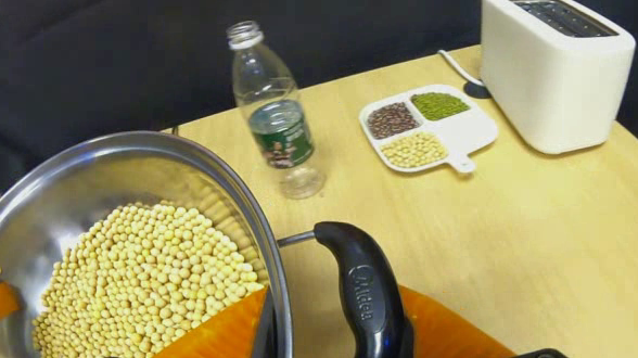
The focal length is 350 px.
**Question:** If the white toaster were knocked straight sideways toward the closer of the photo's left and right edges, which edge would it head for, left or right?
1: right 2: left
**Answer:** 1

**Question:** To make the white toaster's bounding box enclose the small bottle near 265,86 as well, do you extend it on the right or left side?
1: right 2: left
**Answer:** 2

